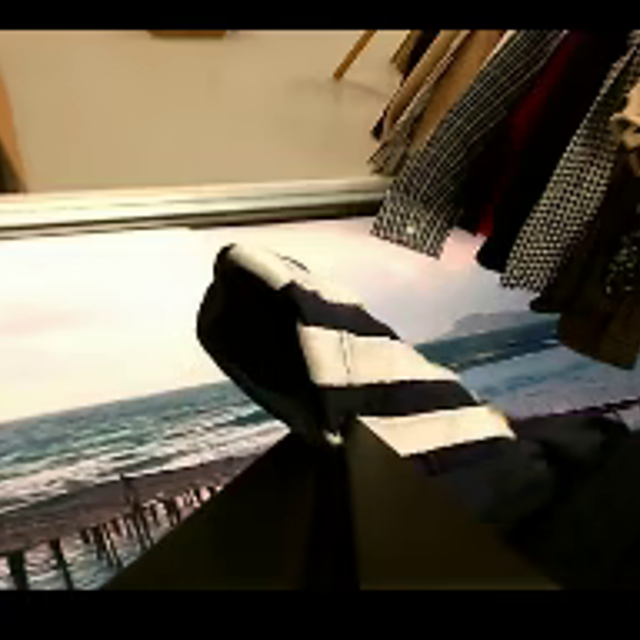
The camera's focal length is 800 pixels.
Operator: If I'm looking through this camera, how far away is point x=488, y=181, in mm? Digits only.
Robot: 1270
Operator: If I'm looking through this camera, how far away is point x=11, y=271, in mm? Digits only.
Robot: 920
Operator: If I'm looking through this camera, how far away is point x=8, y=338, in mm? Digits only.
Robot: 849
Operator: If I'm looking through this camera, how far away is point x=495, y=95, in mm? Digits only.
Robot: 1180
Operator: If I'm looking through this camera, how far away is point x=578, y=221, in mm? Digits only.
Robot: 1141
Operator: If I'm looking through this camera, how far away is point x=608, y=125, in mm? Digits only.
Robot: 1067
